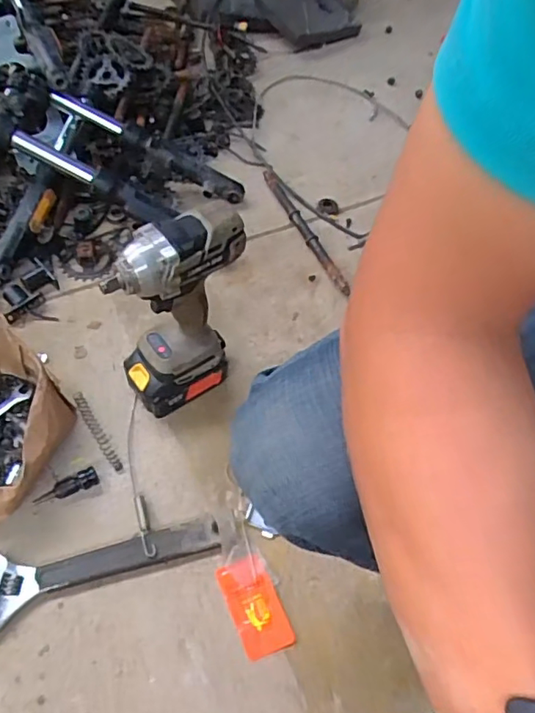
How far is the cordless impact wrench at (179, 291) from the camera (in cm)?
60.1
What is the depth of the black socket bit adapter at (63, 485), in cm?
61.7
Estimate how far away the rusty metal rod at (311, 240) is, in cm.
86.2
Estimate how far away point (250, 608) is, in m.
0.55
